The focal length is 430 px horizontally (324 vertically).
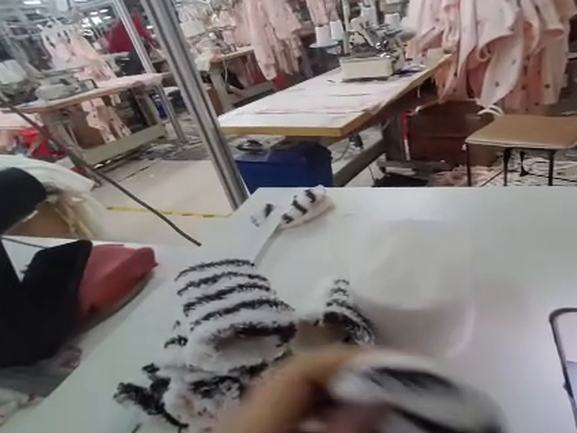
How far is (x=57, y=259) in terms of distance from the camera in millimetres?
551

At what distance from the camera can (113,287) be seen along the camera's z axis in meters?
0.524

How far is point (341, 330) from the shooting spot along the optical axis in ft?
0.997

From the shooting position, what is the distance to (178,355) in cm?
28.0

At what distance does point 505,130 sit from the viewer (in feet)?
4.887

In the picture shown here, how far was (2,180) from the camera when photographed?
1.715 ft

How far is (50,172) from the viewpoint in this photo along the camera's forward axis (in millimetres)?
1822
